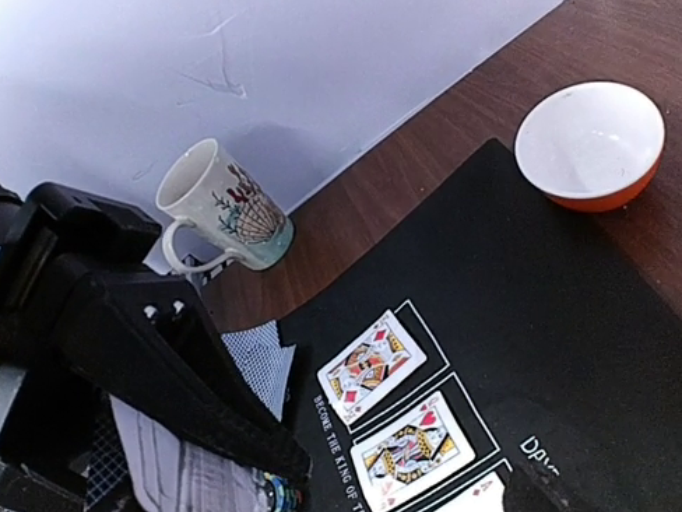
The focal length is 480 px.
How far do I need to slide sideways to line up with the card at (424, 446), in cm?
6.2 centimeters right

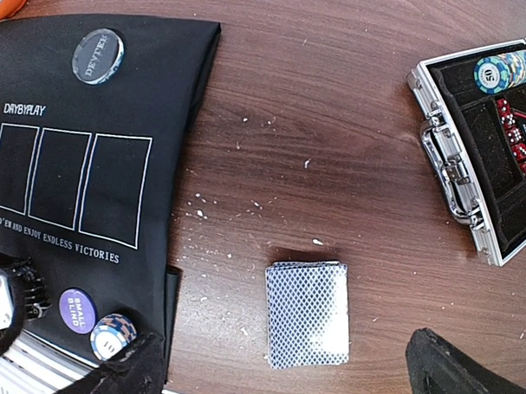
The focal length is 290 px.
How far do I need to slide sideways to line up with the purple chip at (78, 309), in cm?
20.1 centimeters left

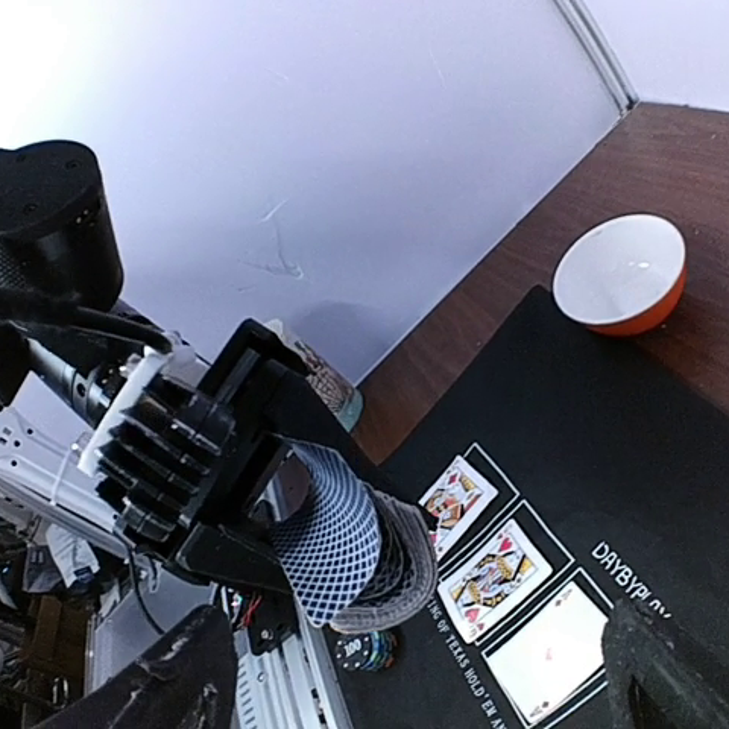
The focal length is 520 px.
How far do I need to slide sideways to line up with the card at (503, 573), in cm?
6.6 centimeters right

